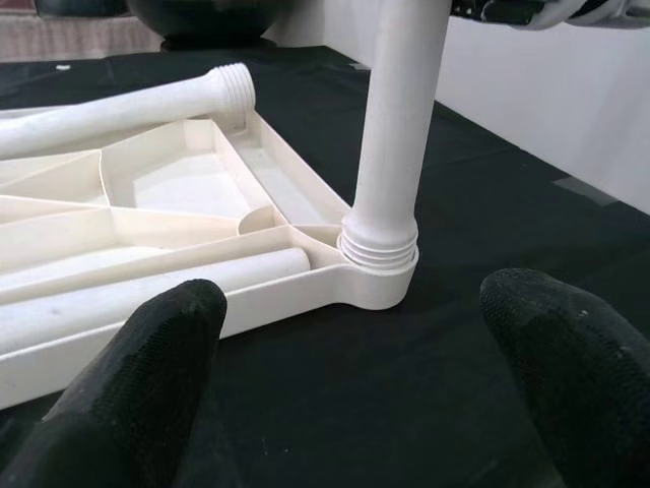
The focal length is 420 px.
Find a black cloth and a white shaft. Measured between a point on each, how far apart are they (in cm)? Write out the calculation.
Black cloth: pixel (337, 395), depth ~ 23.0 cm
White shaft: pixel (380, 228), depth ~ 24.2 cm
Difference across the image ~ 9.5 cm
Depth difference = 24.2 - 23.0 = 1.2 cm
Distance = sqrt(difference across the image**2 + depth difference**2) = sqrt(9.5**2 + 1.2**2) = 9.6 cm
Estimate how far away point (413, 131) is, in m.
0.211
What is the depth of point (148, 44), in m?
1.007
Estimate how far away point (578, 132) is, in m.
0.469
